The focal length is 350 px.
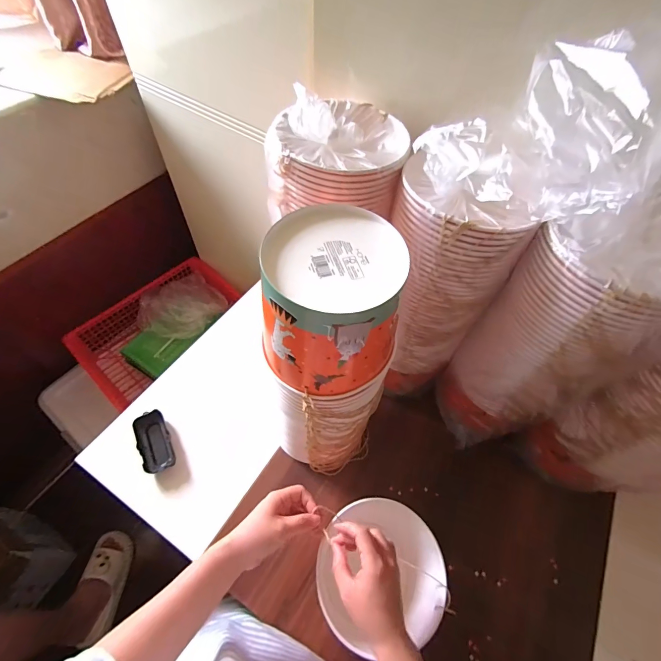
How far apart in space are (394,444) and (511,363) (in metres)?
0.28

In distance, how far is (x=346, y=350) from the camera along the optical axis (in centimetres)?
31.6

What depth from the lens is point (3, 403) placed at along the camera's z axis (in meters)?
1.02

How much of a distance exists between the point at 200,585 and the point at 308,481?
26.7 centimetres

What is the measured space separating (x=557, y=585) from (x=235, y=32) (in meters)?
1.39

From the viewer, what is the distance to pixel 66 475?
1.25 meters

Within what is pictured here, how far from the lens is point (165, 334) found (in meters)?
1.03

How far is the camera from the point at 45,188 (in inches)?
33.18

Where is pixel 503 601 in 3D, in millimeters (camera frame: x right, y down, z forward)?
(271, 424, 546)

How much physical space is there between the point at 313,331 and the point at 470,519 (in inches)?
19.76

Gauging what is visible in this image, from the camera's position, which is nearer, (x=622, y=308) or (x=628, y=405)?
(x=622, y=308)

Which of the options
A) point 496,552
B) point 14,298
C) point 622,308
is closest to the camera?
point 622,308

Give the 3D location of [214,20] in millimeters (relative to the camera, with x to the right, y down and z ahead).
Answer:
(-289, -774, 874)

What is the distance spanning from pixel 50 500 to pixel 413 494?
4.239 feet

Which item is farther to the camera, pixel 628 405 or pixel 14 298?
pixel 14 298

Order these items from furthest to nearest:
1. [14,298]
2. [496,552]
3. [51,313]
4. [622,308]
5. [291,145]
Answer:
[51,313], [14,298], [496,552], [291,145], [622,308]

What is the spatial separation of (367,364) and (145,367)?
35.40 inches

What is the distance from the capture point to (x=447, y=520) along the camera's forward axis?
606 millimetres

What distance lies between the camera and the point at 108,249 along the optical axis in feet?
3.49

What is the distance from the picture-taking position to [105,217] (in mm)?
1010

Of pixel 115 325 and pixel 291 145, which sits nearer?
pixel 291 145

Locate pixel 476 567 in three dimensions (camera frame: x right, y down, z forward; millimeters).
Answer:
(239, 388, 572)

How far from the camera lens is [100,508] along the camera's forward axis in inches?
51.99
